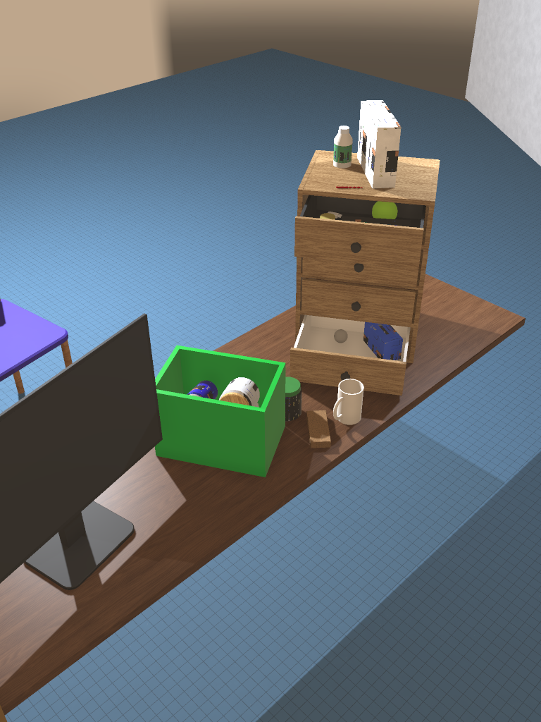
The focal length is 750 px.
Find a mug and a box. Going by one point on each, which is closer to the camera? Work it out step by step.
Mug: at (349, 402), depth ≈ 202.7 cm
Box: at (383, 340), depth ≈ 223.2 cm
Compare the depths: 202.7 < 223.2
Closer to the camera: mug
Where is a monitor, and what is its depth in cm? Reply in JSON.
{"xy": [76, 458], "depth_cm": 162.7}
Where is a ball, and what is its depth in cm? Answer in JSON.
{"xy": [340, 335], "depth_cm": 232.7}
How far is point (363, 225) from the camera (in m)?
1.91
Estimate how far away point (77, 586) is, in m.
1.65
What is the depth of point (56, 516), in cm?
163.5
